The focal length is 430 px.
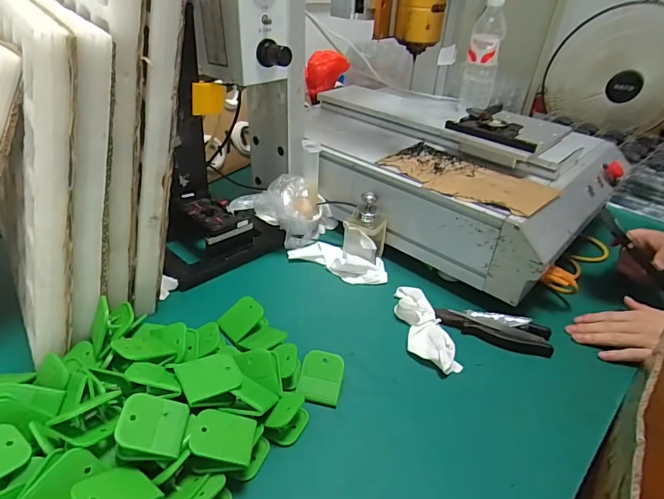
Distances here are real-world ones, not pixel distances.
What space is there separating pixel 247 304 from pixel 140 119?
0.819 feet

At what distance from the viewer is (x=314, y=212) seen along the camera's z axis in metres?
0.731

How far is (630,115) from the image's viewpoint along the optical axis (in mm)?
1292

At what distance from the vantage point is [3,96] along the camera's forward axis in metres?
0.401

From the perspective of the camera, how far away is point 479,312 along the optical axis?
59.6 centimetres

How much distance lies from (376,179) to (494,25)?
42.5cm

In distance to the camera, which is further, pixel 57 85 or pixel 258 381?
pixel 258 381

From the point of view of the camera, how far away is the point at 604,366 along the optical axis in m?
0.533

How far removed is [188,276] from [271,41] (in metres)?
0.354

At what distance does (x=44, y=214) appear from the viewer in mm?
400

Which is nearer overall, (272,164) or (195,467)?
(195,467)

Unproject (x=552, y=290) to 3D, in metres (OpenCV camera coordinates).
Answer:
(0.336, 0.062, 0.658)

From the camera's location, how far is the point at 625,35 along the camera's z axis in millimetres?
1172

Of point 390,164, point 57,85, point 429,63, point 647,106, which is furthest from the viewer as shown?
point 647,106

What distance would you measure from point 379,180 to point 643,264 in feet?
1.294

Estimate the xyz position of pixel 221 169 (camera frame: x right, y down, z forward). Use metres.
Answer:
(-0.236, -0.172, 0.925)

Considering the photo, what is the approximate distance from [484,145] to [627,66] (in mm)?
854

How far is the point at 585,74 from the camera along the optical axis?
1.290 m

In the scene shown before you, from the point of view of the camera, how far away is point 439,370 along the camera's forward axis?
0.524 metres

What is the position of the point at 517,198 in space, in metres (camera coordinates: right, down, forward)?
(0.249, -0.068, 0.579)

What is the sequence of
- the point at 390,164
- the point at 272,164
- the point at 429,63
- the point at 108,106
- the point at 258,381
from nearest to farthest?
the point at 108,106
the point at 258,381
the point at 390,164
the point at 272,164
the point at 429,63
